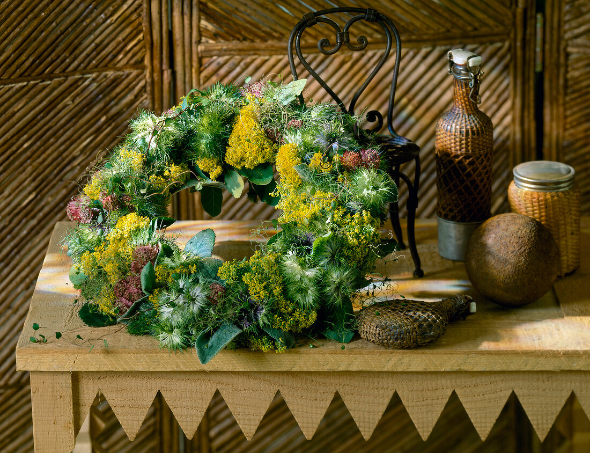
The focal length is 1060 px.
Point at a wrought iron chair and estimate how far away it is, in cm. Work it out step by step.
Location: (389, 142)
Endpoints: (330, 10), (422, 275)
Span in pixels = sqrt((422 - 330)^2 + (275 - 10)^2) = 281 px
Physical span: about 43.6 cm
Distance from the camera = focal length * physical span / span in pixels = 1060 * 43.6 / 281 = 164.5 cm
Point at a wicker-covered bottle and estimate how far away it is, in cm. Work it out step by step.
Location: (462, 159)
Endpoints: (459, 260), (467, 52)
Span in pixels = sqrt((467 - 459)^2 + (260 - 52)^2) = 208 px
Physical span: about 32.6 cm
Distance from the camera = focal length * physical span / span in pixels = 1060 * 32.6 / 208 = 166.1 cm
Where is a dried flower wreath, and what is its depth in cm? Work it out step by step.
Location: (210, 164)
Endpoints: (71, 270), (389, 178)
Span in pixels = sqrt((389 - 71)^2 + (270 - 178)^2) = 331 px
Physical span: about 46.9 cm
Distance from the camera = focal length * physical span / span in pixels = 1060 * 46.9 / 331 = 150.2 cm
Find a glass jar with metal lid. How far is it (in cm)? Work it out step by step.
Location: (550, 204)
Endpoints: (529, 162), (579, 264)
Span in pixels = sqrt((579 - 529)^2 + (264 - 162)^2) = 114 px
Physical span: about 17.5 cm
Distance from the camera = focal length * physical span / span in pixels = 1060 * 17.5 / 114 = 162.7 cm
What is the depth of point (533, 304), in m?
1.589
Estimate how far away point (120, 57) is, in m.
2.064
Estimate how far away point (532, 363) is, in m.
1.459
